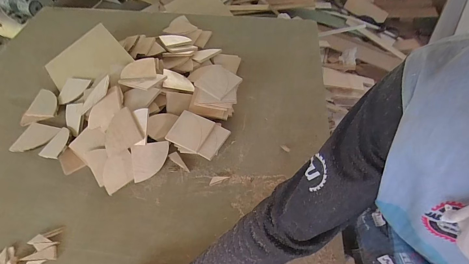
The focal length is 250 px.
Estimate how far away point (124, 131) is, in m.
0.668
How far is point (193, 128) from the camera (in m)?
0.688
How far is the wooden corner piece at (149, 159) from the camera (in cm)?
67.7
